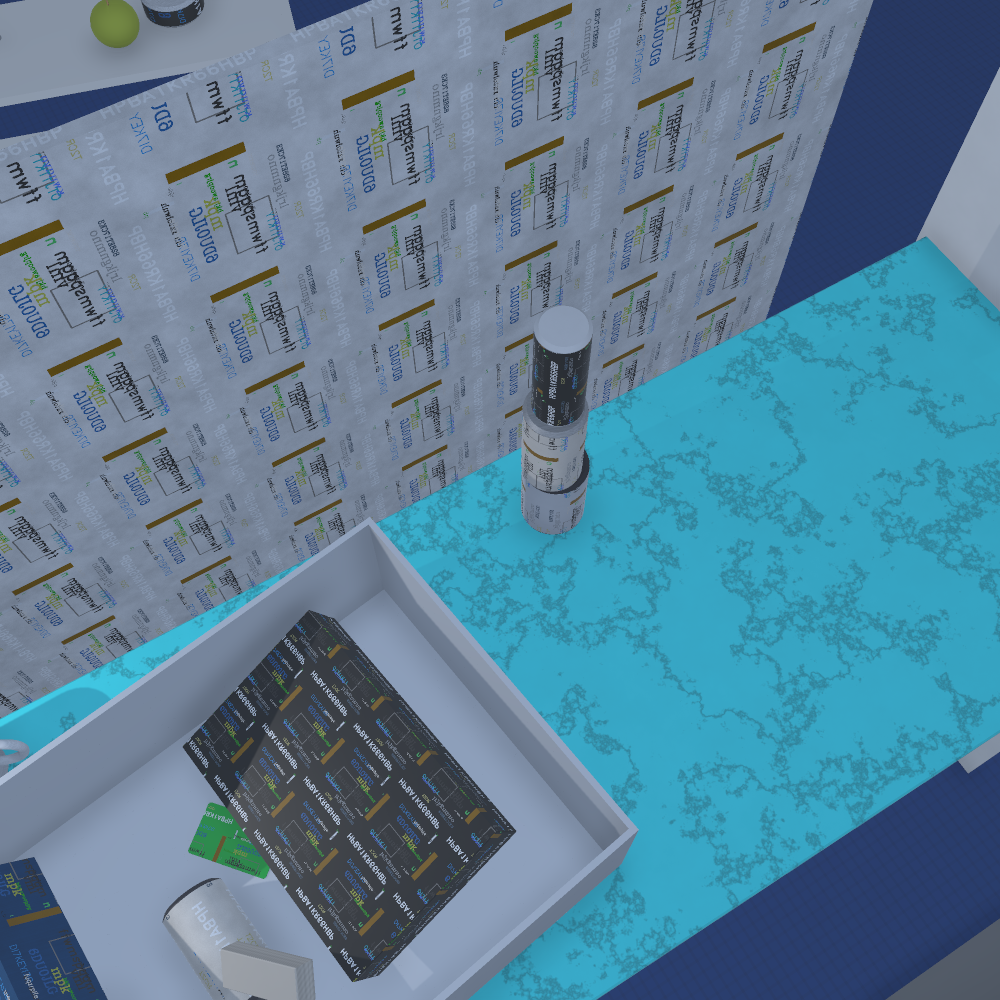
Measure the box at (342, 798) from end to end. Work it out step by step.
True size ≈ 29.9 cm
Edge pixels: (242, 682), (439, 911)
Size in the image = √((439 − 242)² + (911 − 682)²) = 302 px
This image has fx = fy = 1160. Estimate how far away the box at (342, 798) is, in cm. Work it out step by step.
Depth = focal length × true size ÷ size in the image = 1160 × 29.9 ÷ 302 = 114.8 cm
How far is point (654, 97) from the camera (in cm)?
137.3
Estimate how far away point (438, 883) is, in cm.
104.5
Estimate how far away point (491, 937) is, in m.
1.138
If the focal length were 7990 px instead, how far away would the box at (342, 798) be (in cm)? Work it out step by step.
Depth = focal length × true size ÷ size in the image = 7990 × 29.9 ÷ 302 = 791.1 cm
